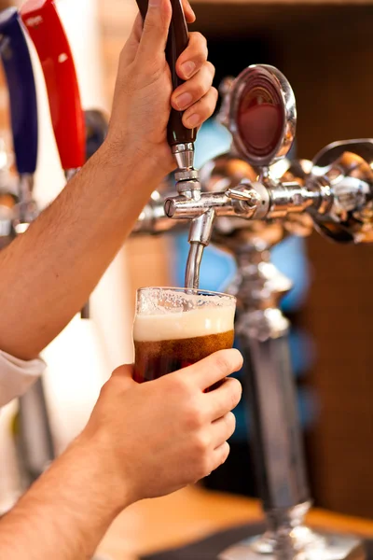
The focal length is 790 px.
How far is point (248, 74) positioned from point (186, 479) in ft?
1.35

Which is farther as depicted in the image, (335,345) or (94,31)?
(335,345)

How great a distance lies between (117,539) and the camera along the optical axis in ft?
3.98

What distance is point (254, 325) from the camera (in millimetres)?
917

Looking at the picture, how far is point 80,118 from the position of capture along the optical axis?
2.96 ft

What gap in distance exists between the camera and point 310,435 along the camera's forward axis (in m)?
4.19

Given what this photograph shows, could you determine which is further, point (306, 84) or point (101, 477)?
point (306, 84)

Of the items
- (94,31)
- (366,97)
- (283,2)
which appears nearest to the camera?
(94,31)

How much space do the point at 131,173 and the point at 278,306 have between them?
25cm

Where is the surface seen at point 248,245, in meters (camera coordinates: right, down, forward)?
(0.07, -0.04, 0.95)

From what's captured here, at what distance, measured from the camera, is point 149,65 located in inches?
29.7

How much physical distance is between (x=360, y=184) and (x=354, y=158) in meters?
0.03

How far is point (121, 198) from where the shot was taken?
0.88m

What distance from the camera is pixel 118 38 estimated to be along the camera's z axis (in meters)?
2.56

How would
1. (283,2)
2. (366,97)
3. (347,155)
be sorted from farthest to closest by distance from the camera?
1. (366,97)
2. (283,2)
3. (347,155)

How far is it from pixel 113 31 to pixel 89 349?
1604 mm

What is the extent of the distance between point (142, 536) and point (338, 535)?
0.38m

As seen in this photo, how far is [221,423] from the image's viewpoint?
2.05 ft

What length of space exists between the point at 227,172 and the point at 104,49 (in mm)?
1755

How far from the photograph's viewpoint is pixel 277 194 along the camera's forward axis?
2.54 feet

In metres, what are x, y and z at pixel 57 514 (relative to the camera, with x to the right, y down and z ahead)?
(-0.10, 0.18, 0.62)

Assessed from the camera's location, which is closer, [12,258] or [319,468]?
[12,258]

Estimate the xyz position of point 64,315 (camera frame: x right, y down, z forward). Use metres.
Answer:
(-0.14, 0.04, 0.92)
